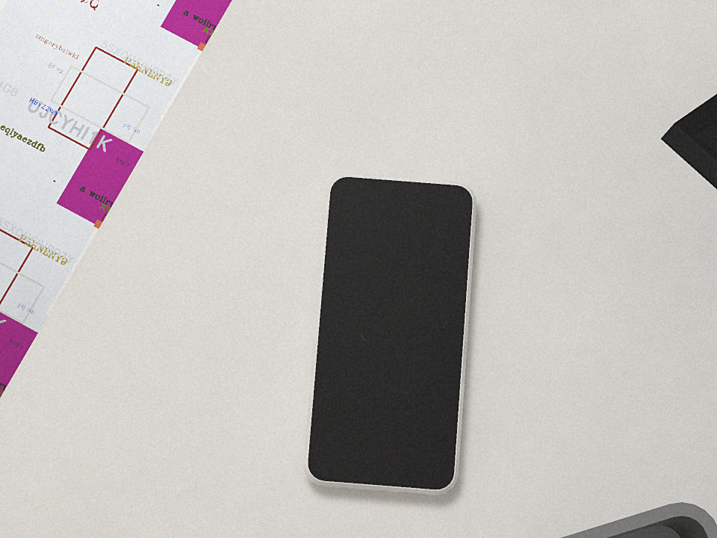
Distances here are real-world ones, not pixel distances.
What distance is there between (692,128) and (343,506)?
25.9 cm

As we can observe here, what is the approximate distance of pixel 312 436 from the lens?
0.89 m

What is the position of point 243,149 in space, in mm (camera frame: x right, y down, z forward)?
(-54, -56, 927)

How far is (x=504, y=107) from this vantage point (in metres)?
0.93

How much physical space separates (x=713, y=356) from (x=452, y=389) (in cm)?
12.2

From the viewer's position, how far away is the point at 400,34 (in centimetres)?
93.8

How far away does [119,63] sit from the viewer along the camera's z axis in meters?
1.63

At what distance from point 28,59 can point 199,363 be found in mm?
778

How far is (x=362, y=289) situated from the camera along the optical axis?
0.91 meters

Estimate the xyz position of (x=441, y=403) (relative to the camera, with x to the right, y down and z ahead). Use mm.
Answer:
(38, 61, 896)

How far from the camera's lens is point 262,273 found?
3.003 ft

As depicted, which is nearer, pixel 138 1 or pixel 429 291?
pixel 429 291

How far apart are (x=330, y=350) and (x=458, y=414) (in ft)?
0.21

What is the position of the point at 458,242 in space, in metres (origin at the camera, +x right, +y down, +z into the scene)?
(0.046, -0.012, 0.910)

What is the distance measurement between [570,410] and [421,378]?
70mm

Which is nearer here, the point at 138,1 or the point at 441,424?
the point at 441,424

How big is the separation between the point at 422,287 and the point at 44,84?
78.9 centimetres

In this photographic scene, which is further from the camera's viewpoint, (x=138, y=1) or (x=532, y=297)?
(x=138, y=1)

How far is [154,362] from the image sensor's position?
907 mm

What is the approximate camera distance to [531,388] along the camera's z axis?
905 millimetres

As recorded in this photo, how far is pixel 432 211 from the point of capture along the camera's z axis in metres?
0.91
